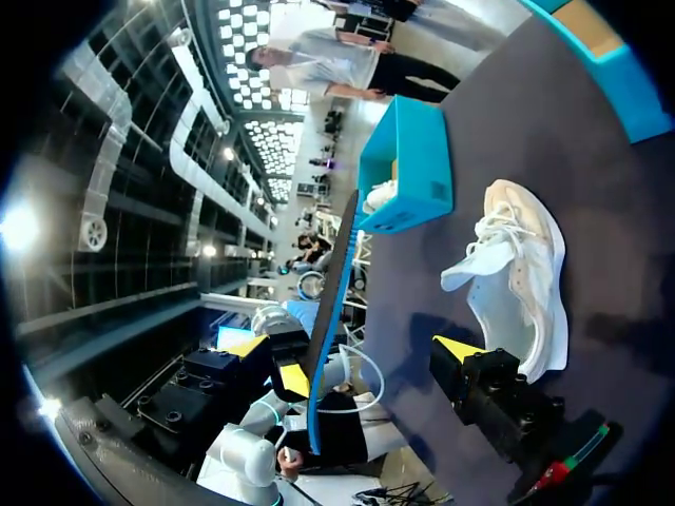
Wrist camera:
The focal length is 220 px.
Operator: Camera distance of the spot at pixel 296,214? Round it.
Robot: 290 inches
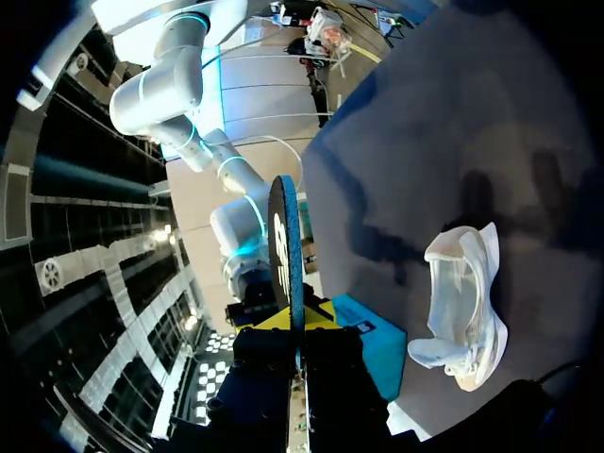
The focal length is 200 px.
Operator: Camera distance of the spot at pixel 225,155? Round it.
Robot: 19 inches
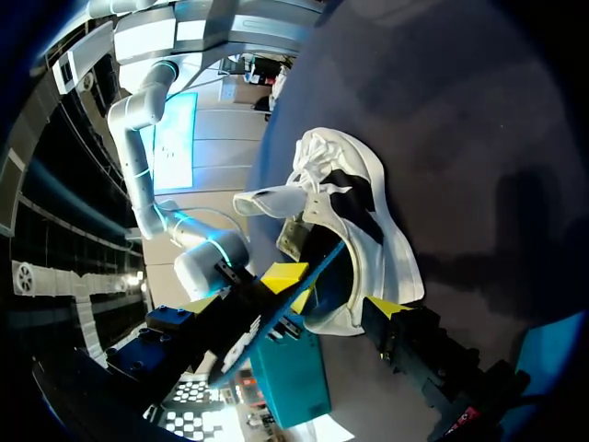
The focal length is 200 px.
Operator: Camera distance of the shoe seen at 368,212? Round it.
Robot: 7 inches
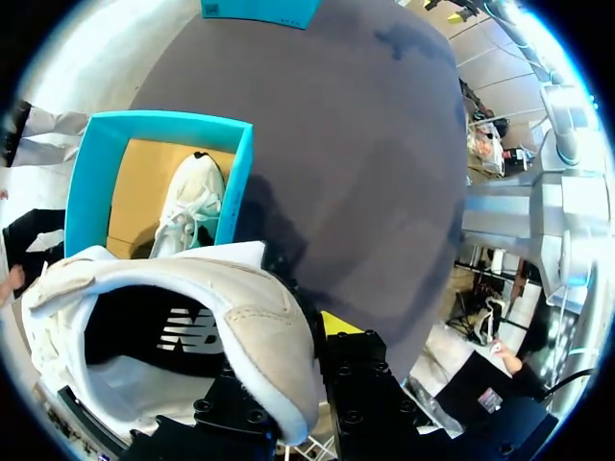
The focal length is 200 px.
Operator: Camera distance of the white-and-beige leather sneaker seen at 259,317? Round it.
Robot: 3 inches
